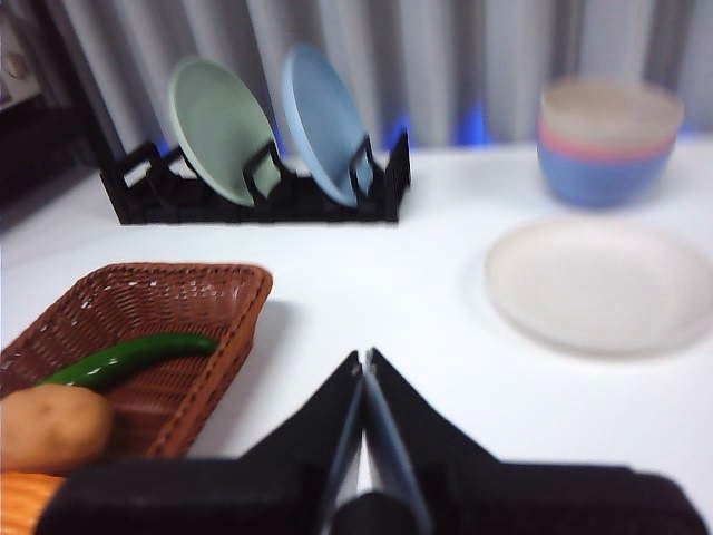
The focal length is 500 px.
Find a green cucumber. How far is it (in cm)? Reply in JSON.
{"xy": [125, 358], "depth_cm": 41.7}
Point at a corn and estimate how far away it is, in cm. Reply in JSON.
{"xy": [25, 501], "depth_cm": 28.9}
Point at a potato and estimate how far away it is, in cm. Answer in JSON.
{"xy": [50, 426], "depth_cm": 32.7}
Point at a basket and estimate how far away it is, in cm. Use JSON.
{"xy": [211, 293], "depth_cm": 47.8}
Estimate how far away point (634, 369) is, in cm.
40.2
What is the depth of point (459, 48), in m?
0.74
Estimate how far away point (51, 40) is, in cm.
77.6
